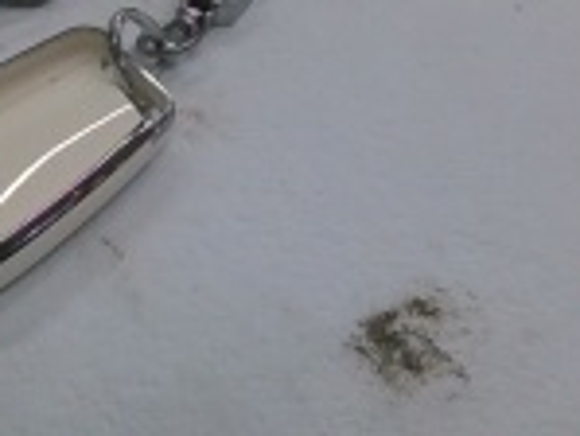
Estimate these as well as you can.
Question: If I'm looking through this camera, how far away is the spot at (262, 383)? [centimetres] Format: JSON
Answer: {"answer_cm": 16.2}

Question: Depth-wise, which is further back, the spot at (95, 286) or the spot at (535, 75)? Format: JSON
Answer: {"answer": "spot at (535, 75)"}

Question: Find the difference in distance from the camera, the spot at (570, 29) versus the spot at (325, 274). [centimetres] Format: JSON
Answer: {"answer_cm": 6.2}

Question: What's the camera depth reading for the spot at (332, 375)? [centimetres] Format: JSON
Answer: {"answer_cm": 16.5}

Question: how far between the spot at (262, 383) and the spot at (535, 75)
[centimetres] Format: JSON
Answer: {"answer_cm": 11.7}

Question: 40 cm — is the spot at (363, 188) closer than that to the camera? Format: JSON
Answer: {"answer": true}

